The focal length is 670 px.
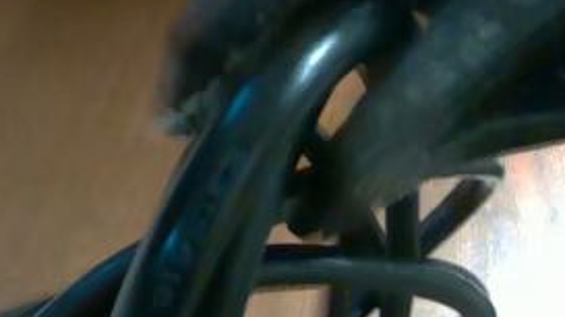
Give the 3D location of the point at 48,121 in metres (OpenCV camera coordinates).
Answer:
(-0.218, -0.034, 0.603)

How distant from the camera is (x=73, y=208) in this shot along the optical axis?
0.54 meters

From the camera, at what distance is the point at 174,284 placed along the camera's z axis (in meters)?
0.07

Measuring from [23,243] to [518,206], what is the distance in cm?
38.6

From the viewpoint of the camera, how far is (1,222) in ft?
1.72

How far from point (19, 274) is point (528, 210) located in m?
0.39

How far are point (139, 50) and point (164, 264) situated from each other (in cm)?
62.7

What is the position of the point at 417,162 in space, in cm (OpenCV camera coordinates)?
(1.7, 0.0, 9.3)

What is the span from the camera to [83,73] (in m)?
0.65

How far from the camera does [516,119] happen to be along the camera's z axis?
104 mm

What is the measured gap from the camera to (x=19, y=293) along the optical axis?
0.48m

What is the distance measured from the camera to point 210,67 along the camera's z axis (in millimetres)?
69

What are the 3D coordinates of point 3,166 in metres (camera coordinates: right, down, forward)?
(-0.246, 0.008, 0.563)

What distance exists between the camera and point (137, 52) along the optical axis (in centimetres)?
67.3

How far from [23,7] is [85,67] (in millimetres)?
142

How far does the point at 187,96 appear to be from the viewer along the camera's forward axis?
7.0 centimetres

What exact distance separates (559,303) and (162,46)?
41.5 cm

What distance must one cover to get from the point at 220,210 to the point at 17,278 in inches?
18.22
